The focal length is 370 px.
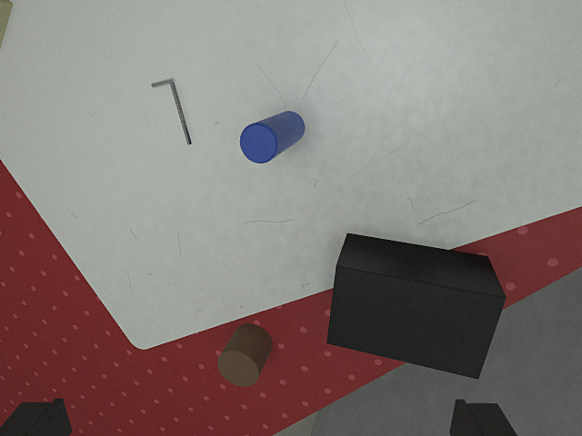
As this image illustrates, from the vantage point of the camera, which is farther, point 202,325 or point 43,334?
point 43,334

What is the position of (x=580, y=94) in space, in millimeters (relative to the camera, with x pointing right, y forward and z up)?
(150, 192, 64)

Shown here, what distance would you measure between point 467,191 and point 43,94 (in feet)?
1.021

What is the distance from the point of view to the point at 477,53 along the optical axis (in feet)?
0.650

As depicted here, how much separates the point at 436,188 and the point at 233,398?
10.56 inches

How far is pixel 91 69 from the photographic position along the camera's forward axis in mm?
264

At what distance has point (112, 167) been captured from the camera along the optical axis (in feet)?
0.951

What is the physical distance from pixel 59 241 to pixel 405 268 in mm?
301

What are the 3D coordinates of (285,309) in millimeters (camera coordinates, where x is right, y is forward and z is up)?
(-4, 297, -73)

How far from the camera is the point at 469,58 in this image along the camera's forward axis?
0.656 ft

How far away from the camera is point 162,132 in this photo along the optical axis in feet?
0.875

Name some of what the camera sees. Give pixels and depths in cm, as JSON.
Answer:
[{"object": "cylinder", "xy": [271, 136], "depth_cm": 18.4}, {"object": "box", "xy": [415, 303], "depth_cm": 20.8}, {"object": "hex key", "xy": [177, 104], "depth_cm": 25.2}]

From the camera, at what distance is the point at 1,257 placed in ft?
1.211

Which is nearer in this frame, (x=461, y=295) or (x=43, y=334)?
(x=461, y=295)

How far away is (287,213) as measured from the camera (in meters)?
0.263

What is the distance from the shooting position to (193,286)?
1.023ft

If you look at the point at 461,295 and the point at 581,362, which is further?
the point at 581,362
